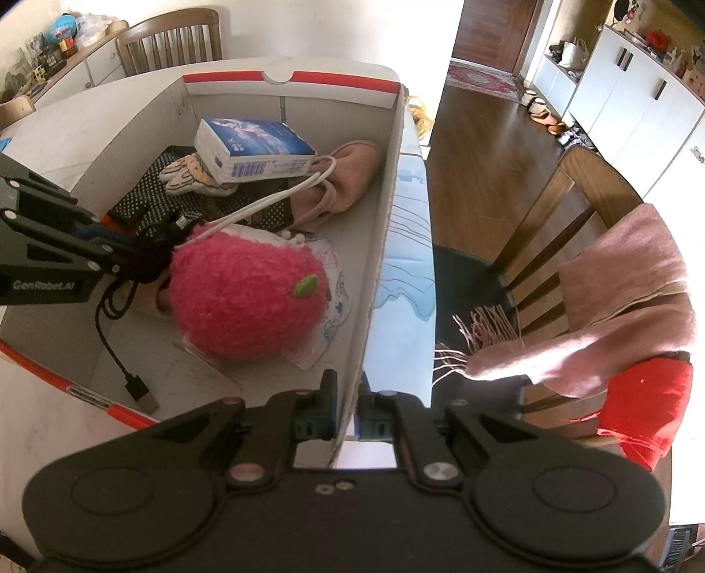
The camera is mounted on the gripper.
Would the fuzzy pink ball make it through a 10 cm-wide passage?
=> yes
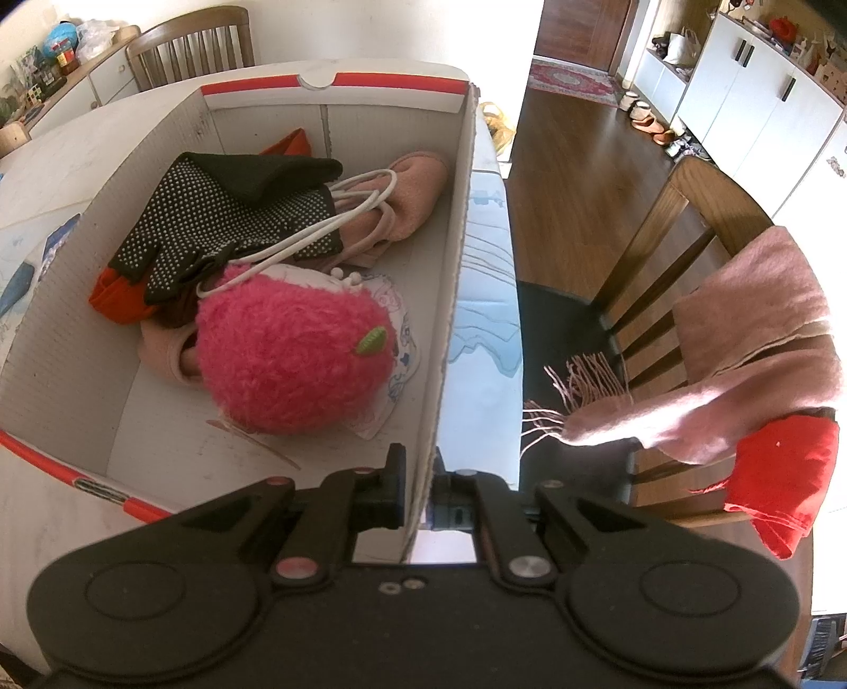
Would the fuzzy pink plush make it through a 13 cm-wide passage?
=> yes
